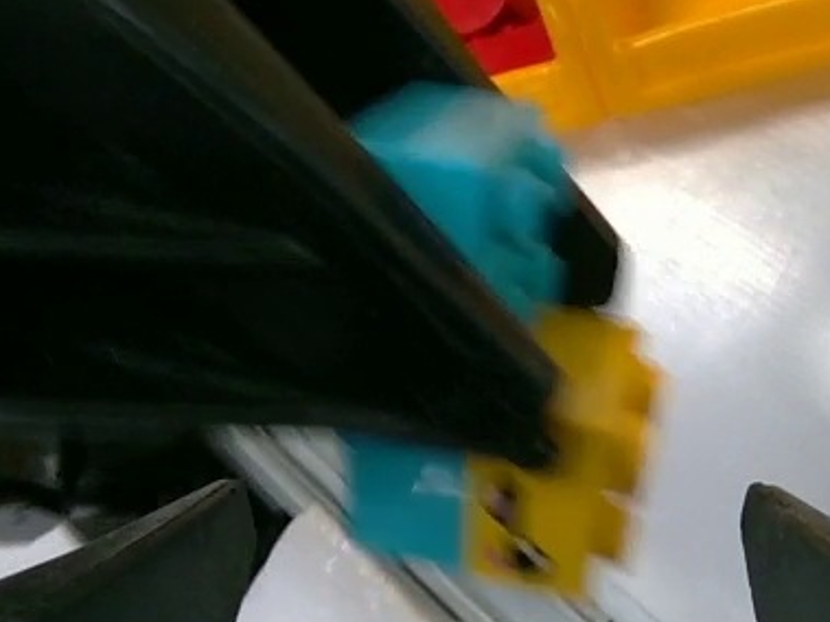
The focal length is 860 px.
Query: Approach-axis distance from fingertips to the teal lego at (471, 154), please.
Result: approx. 1.1cm
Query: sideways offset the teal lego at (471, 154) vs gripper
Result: left: 0.1cm
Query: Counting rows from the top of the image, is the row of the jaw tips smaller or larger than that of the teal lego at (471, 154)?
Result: larger
